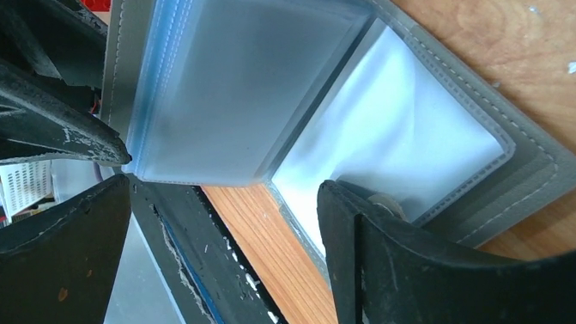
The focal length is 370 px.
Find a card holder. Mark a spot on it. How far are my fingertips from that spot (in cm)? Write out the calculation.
Where the fingertips would meet: pixel (223, 183), depth ≈ 14.9 cm
Card holder: pixel (281, 84), depth ≈ 13.4 cm
Ahead = object depth - fingertip depth = 13.4 - 14.9 = -1.5 cm
Right of the fingertips ≈ 2.1 cm
Down from the fingertips ≈ -3.8 cm
Straight-line distance = √(ahead² + right² + down²) = √((-1.5)² + 2.1² + (-3.8)²) = 4.6 cm
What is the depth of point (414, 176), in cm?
11.9
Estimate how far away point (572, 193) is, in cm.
8.9
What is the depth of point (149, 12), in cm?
11.2
